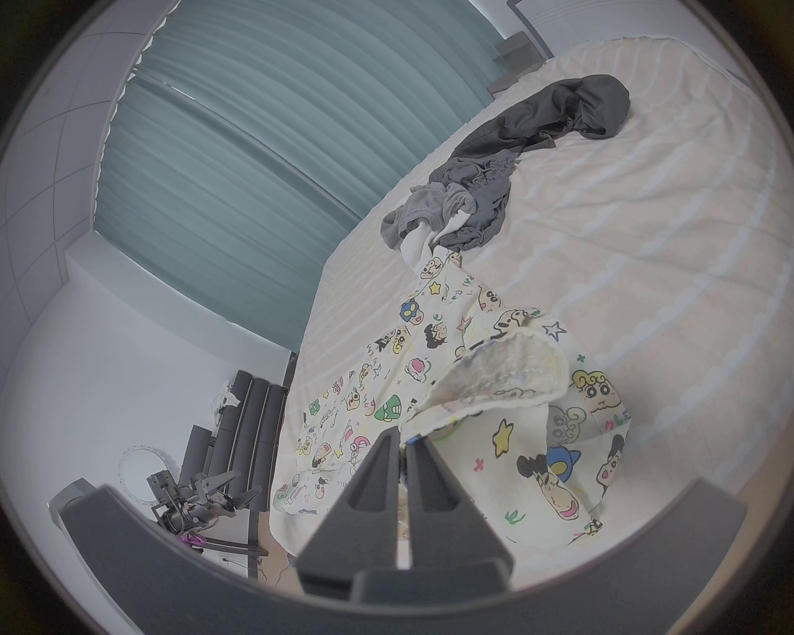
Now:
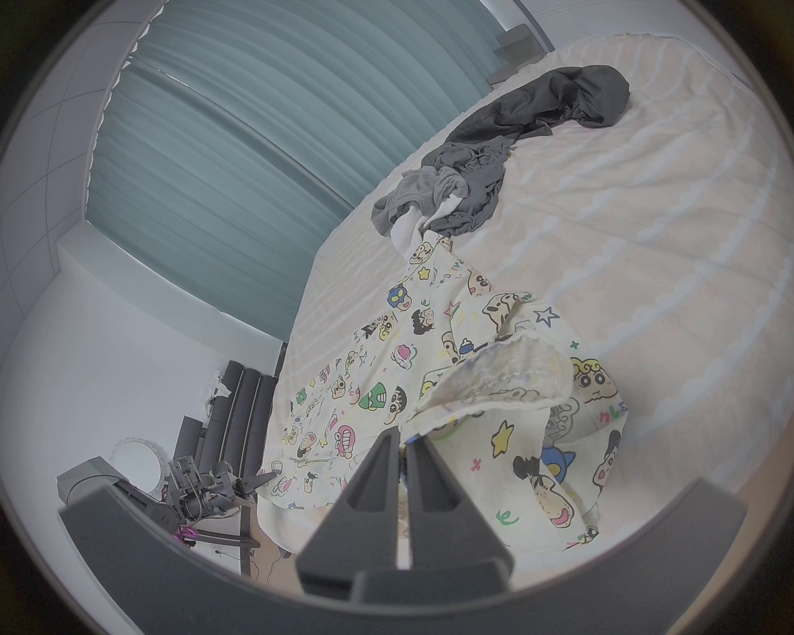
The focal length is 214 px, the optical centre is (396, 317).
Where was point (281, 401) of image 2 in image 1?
[293, 411]
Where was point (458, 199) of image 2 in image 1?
[466, 214]
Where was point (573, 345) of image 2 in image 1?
[580, 358]
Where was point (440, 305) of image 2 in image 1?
[452, 320]
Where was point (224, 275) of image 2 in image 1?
[233, 286]
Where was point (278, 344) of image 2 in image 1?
[286, 354]
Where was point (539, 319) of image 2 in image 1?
[547, 334]
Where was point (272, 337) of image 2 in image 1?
[279, 346]
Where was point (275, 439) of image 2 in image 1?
[288, 449]
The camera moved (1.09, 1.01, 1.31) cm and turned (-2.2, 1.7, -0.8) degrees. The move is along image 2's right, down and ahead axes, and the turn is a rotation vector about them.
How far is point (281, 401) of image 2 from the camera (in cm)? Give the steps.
In image 1: (293, 411)
Lens distortion: too large to triangulate
Depth ≈ 59.2 cm
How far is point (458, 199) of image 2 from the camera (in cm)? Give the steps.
In image 1: (466, 214)
Lens distortion: too large to triangulate
Depth ≈ 33.7 cm
